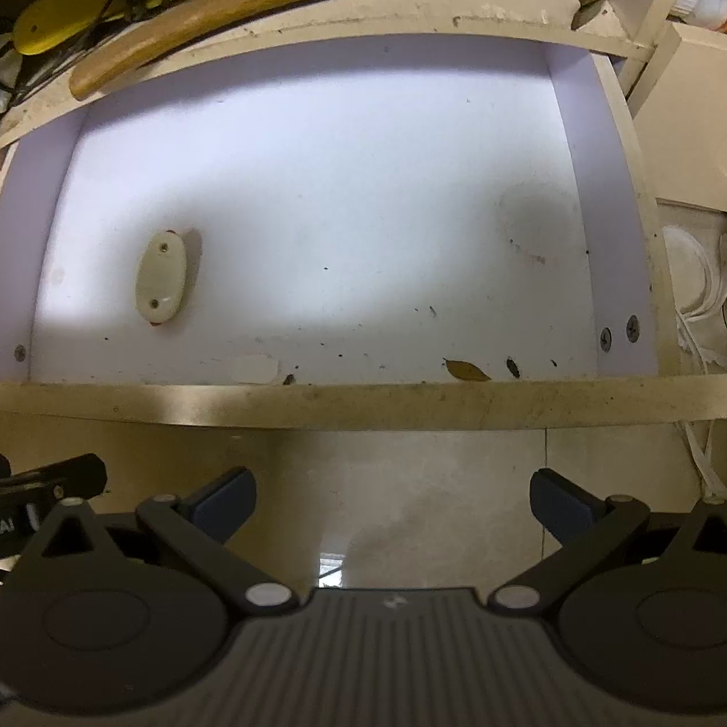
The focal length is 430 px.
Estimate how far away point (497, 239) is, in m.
0.231
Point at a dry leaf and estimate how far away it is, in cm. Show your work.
Pixel: (462, 370)
Endpoints: (447, 369), (484, 373)
Span in the image = √((484 − 447)² + (373 − 369)²) = 37 px
Real span ≈ 2.0 cm
Depth = focal length × real span ÷ span in the image = 430 × 2.0 ÷ 37 = 23.2 cm
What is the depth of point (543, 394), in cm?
13.2
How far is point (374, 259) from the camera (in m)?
0.234
